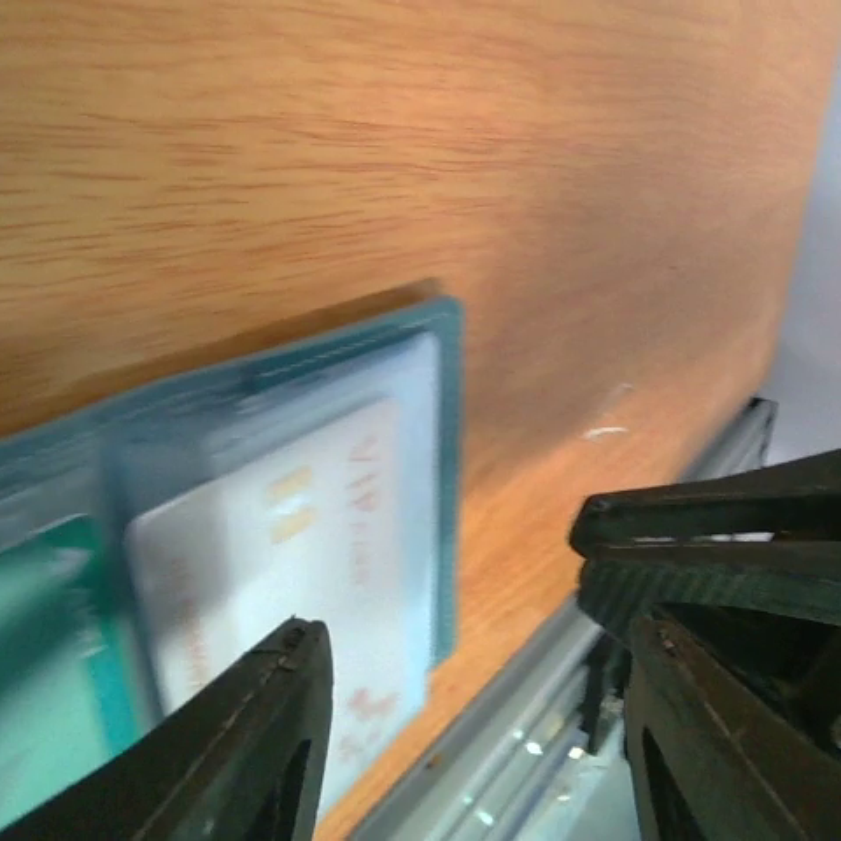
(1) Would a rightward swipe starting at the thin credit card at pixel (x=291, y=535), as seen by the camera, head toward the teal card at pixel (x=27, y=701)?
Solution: no
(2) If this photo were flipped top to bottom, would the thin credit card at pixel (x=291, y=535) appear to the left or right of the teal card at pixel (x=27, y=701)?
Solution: right
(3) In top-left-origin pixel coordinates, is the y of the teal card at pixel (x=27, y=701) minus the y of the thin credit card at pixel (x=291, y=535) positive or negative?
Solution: positive
